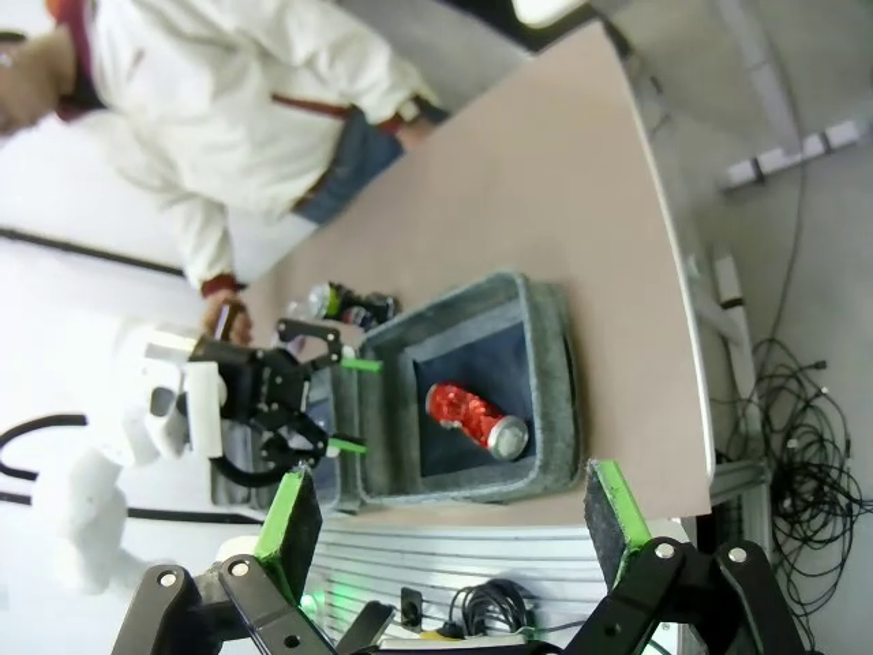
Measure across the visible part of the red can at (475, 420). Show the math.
Real size ≈ 4.4 cm
Edge pixels: (467, 436), (486, 401)
Size in the image = √((486 − 467)² + (436 − 401)²) = 40 px
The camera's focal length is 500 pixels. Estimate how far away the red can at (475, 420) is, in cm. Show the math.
Depth = focal length × real size / size in the image = 500 × 4.4 / 40 = 55.0 cm
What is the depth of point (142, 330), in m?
0.413
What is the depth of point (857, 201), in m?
0.884
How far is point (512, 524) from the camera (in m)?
0.533
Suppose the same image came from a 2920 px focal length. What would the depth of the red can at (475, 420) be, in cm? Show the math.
Depth = focal length × real size / size in the image = 2920 × 4.4 / 40 = 321.2 cm
